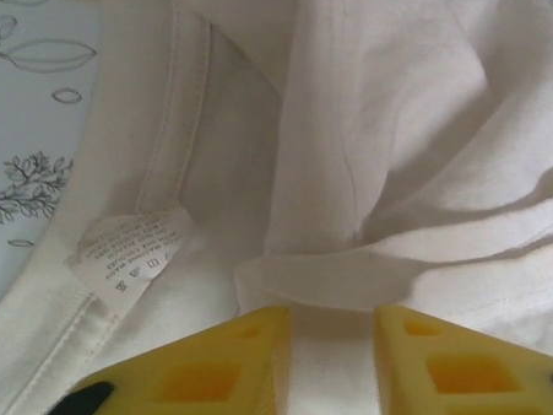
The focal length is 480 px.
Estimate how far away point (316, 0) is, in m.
0.108
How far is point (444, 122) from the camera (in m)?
0.123
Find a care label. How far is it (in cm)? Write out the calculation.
Location: (122, 252)
Opposite edges: (92, 289), (155, 214)
Apparent size = √((155 - 92)² + (289 - 214)²) = 98 px
True size ≈ 2.6 cm
Depth = focal length × true size / apparent size = 480 × 2.6 / 98 = 12.7 cm
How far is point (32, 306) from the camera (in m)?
0.125
